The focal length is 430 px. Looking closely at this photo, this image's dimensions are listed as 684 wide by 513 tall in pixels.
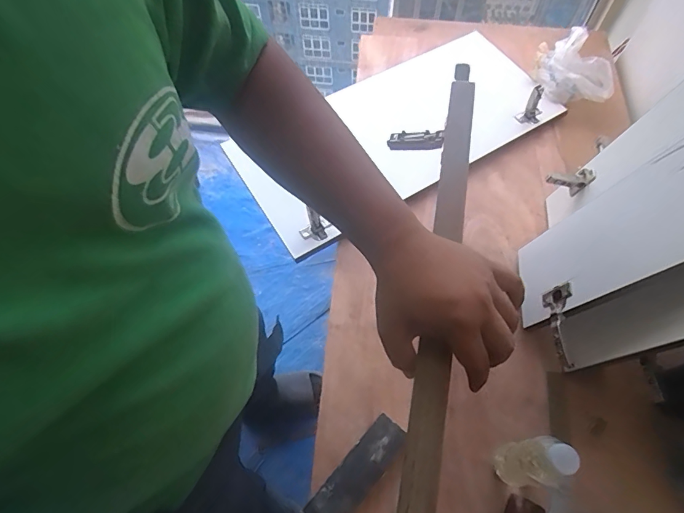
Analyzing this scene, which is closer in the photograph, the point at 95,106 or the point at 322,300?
the point at 95,106

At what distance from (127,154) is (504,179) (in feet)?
2.578

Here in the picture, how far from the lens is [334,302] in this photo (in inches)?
29.90

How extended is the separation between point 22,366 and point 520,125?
3.202 feet

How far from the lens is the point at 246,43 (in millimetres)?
358

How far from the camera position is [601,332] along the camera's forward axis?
572 millimetres

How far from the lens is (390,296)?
0.353m

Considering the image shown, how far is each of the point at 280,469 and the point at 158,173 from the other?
1.107 m

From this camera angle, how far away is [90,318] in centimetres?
22.6

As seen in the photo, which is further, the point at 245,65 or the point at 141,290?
the point at 245,65

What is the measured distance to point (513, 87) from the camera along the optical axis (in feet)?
3.220

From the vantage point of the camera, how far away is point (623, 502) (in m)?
0.592

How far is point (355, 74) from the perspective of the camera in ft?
3.293

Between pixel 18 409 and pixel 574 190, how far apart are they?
806mm

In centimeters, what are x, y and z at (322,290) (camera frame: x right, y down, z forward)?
(-6.1, 11.2, 144.6)

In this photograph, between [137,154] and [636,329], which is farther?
[636,329]

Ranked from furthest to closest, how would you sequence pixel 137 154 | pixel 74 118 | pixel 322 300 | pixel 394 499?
1. pixel 322 300
2. pixel 394 499
3. pixel 137 154
4. pixel 74 118

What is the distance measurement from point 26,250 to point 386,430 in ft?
1.829

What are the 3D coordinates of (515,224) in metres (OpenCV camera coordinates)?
(0.339, -0.063, 0.827)

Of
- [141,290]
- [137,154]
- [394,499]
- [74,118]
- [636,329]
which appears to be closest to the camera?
[74,118]

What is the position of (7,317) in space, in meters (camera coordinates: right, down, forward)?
(-0.139, 0.025, 0.189)

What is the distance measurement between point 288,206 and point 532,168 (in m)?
0.500

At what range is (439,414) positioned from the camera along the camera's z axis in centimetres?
34.3
